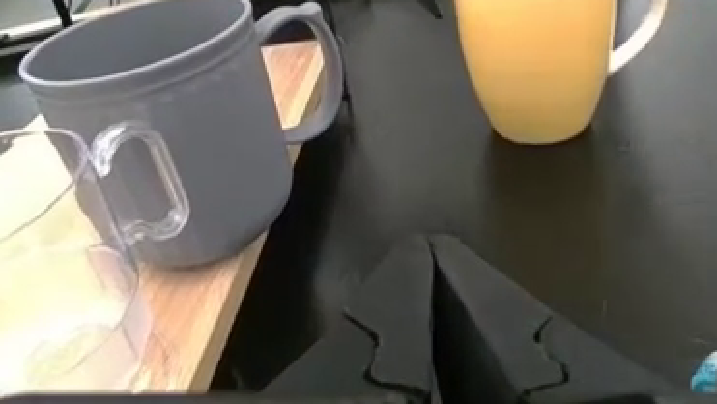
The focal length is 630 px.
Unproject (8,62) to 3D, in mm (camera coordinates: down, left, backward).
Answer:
(-152, 380, -675)

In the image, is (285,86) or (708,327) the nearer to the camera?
(708,327)

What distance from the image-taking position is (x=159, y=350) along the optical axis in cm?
22.6

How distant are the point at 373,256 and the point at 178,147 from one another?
0.13m

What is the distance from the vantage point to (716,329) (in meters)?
0.23

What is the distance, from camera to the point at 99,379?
18.7cm

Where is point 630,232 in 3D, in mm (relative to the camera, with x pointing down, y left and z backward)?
(13, -121, -275)

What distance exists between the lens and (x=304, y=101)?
0.38 metres

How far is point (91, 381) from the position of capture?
185mm

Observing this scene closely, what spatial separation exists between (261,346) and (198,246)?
67mm

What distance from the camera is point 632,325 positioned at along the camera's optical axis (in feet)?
0.77

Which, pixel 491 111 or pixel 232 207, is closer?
pixel 232 207

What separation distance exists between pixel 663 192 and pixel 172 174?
0.22 metres

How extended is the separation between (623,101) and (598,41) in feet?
0.23

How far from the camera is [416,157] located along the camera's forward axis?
0.38 metres

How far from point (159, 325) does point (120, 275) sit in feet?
0.17

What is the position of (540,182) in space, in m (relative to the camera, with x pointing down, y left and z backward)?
(-0.011, -0.096, -0.330)

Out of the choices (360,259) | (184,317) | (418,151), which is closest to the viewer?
(184,317)

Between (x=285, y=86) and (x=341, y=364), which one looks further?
(x=285, y=86)

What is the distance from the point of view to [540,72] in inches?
12.73

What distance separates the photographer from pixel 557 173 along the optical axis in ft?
1.09

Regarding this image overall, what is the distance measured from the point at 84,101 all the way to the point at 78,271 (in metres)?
0.06

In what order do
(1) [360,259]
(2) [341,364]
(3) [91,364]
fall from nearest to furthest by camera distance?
(2) [341,364]
(3) [91,364]
(1) [360,259]
